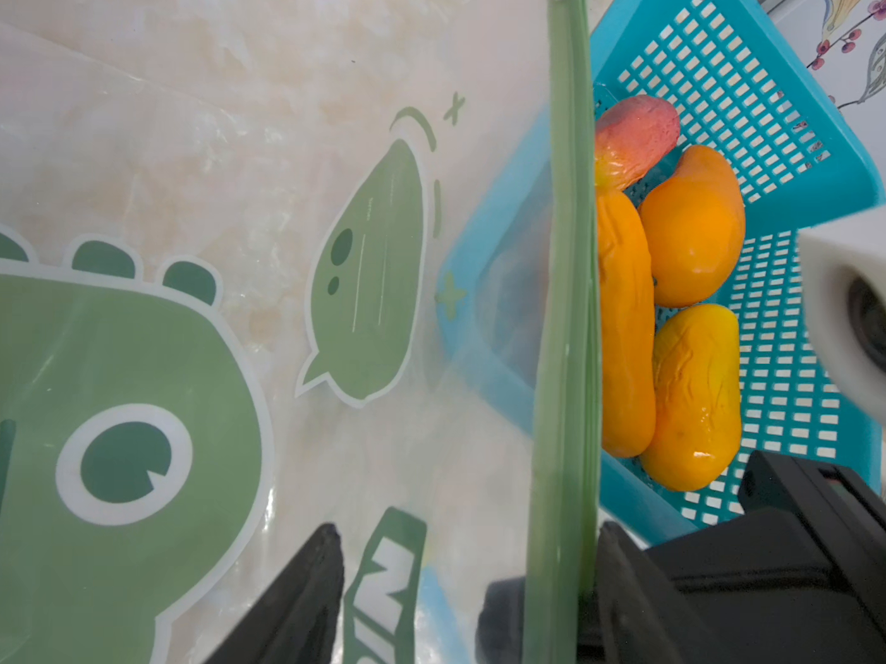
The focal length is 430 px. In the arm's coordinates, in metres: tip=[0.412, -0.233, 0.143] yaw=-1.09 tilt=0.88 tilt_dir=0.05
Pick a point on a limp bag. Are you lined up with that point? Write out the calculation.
Limp bag: at (67, 367)
Spot straight below the gripper: (472, 549)
Error right in the image ≈ -0.116 m
Error up in the image ≈ 0.050 m
Image right, in the arm's axes = (cos(yaw), sin(yaw)) = (cos(-1.09), sin(-1.09)) = (0.462, -0.887)
Image up, in the arm's axes = (-sin(yaw), cos(yaw)) = (0.887, 0.462)
Move = error right × image right + error up × image up = -0.116 × (0.462, -0.887) + 0.050 × (0.887, 0.462) = (-0.009, 0.126) m
Target = tip + move = (0.412, -0.233) + (-0.009, 0.126) = (0.403, -0.107) m
Distance to move = √((-0.009)² + 0.126²) = 0.126 m
Lined up (within 0.02 m)? 0.126 ≥ 0.02, so no
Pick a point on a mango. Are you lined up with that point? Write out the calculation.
Mango: at (690, 222)
Spot straight below the gripper: (472, 549)
Error right in the image ≈ 0.200 m
Error up in the image ≈ 0.158 m
Image right, in the arm's axes = (cos(yaw), sin(yaw)) = (cos(-1.09), sin(-1.09)) = (0.462, -0.887)
Image up, in the arm's axes = (-sin(yaw), cos(yaw)) = (0.887, 0.462)
Move = error right × image right + error up × image up = 0.200 × (0.462, -0.887) + 0.158 × (0.887, 0.462) = (0.233, -0.104) m
Target = tip + move = (0.412, -0.233) + (0.233, -0.104) = (0.645, -0.337) m
Distance to move = √(0.233² + (-0.104)²) = 0.255 m
Lined up (within 0.02 m)? 0.255 ≥ 0.02, so no
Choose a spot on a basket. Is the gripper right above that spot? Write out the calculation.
Basket: at (725, 57)
Spot straight below the gripper: (472, 549)
Error right in the image ≈ 0.244 m
Error up in the image ≈ 0.292 m
Image right, in the arm's axes = (cos(yaw), sin(yaw)) = (cos(-1.09), sin(-1.09)) = (0.462, -0.887)
Image up, in the arm's axes = (-sin(yaw), cos(yaw)) = (0.887, 0.462)
Move = error right × image right + error up × image up = 0.244 × (0.462, -0.887) + 0.292 × (0.887, 0.462) = (0.372, -0.082) m
Target = tip + move = (0.412, -0.233) + (0.372, -0.082) = (0.784, -0.315) m
Distance to move = √(0.372² + (-0.082)²) = 0.381 m
Lined up (within 0.02 m)? 0.381 ≥ 0.02, so no
